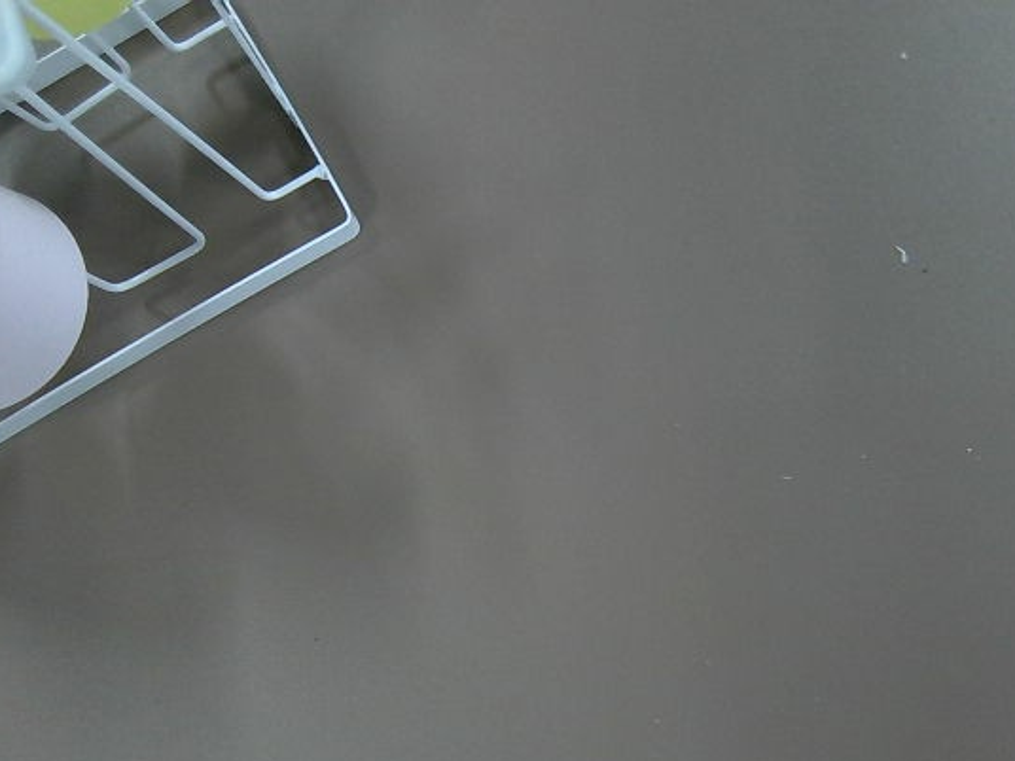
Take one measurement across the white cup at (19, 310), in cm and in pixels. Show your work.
Physical size: about 6.4 cm
Opposite edges: (19, 194), (19, 400)
Apparent size = 400 - 194 = 206 px
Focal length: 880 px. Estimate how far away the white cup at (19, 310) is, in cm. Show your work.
Distance = focal length * physical size / apparent size = 880 * 6.4 / 206 = 27.3 cm
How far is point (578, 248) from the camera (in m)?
0.366
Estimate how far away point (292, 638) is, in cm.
35.4
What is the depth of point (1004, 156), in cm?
36.6
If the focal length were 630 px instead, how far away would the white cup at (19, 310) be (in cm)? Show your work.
Distance = focal length * physical size / apparent size = 630 * 6.4 / 206 = 19.6 cm
